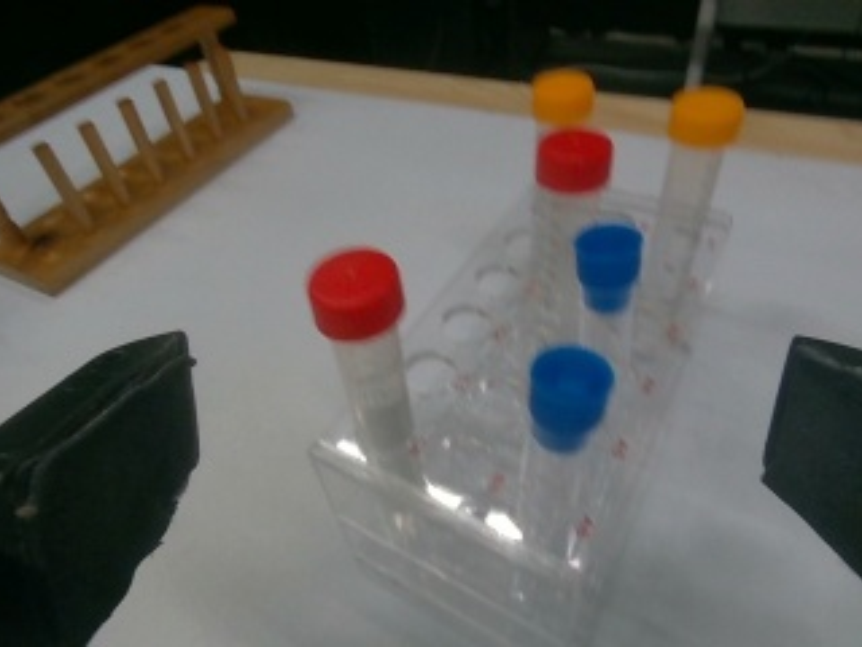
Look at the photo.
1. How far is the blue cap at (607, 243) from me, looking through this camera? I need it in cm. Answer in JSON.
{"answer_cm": 14.1}
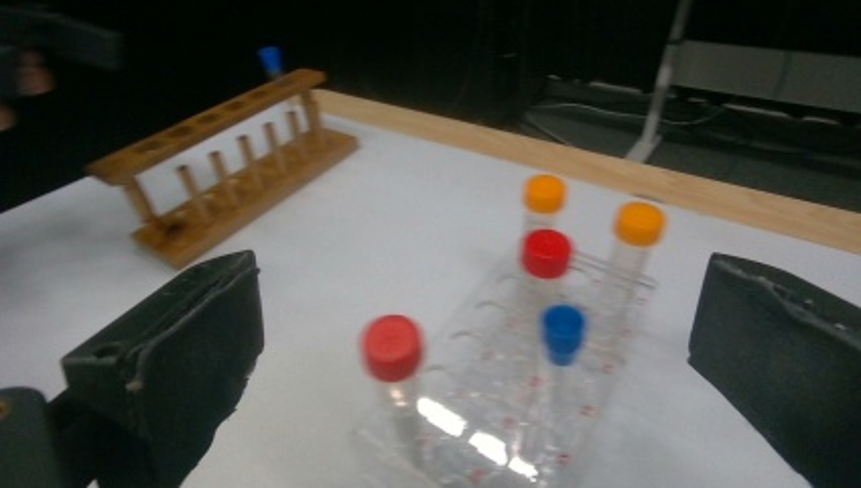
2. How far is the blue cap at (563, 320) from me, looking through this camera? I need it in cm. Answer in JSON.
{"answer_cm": 16.0}
